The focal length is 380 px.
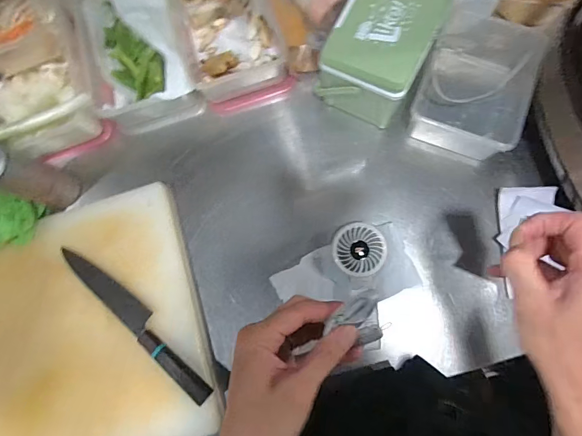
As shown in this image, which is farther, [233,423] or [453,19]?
[453,19]

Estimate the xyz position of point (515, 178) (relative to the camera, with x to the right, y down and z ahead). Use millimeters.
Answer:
(361, -64, 603)

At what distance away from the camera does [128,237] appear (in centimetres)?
63.0

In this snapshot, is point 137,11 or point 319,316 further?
point 137,11

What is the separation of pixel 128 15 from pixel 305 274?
518 mm

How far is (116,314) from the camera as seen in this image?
60.2 centimetres

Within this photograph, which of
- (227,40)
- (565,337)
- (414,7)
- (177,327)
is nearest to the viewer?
(565,337)

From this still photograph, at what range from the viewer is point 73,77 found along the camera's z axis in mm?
647

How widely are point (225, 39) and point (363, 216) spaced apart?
389 mm

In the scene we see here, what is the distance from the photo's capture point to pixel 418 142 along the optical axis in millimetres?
630

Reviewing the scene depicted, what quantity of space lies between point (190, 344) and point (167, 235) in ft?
0.57

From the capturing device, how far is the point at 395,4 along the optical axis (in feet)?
1.69

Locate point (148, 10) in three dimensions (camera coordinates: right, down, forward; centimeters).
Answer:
(-23.8, -34.8, 64.1)

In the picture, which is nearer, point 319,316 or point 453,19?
point 319,316

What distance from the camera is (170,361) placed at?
1.914 ft

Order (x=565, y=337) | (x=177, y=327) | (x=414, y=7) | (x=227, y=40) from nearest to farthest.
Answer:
(x=565, y=337) < (x=414, y=7) < (x=177, y=327) < (x=227, y=40)

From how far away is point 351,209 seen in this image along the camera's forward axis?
2.075 feet

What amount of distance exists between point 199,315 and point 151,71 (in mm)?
417

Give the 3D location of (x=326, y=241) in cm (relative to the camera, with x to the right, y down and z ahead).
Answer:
(5.9, 3.9, 62.6)

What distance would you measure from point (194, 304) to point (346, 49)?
0.45 metres

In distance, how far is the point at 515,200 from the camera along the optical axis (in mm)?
574

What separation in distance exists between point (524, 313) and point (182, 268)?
48.9 centimetres

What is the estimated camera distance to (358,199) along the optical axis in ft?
2.08
